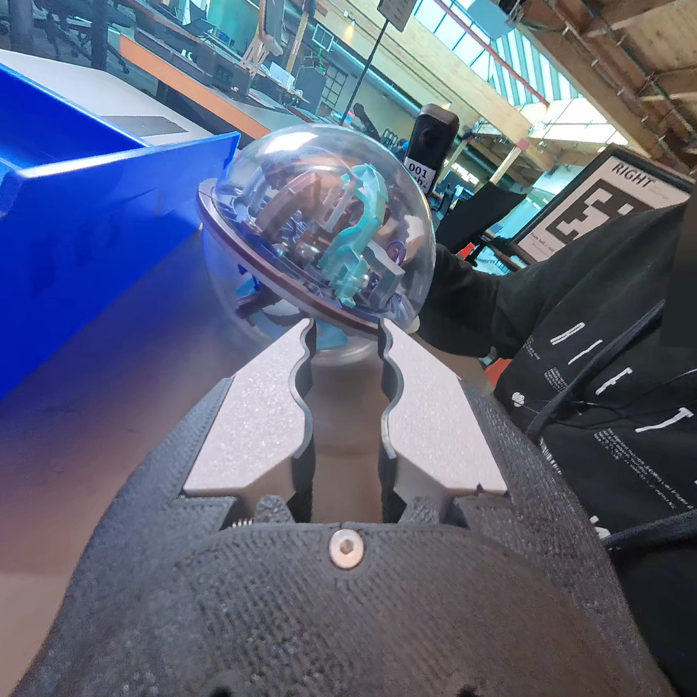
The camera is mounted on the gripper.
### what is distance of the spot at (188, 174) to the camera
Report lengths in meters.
About 0.201 meters

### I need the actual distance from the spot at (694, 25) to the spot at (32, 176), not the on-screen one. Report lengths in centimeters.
About 597.3 centimeters

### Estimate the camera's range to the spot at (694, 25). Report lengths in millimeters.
About 3147 millimeters

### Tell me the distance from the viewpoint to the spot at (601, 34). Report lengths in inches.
About 144.3 inches

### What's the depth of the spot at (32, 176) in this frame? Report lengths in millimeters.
About 83 millimeters

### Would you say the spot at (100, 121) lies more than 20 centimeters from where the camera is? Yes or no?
Yes

